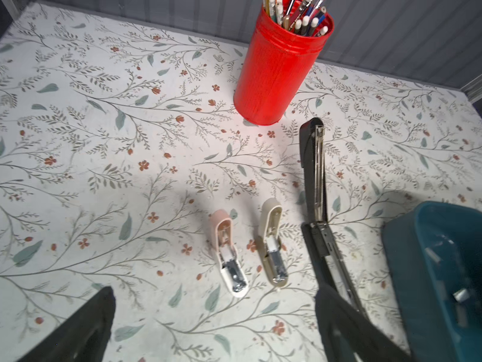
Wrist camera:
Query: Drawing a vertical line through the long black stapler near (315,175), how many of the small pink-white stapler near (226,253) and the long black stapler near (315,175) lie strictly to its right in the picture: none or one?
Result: None
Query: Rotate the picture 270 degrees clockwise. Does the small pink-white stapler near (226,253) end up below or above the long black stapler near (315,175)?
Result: Below
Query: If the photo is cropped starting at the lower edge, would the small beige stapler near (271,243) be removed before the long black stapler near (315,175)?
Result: Yes
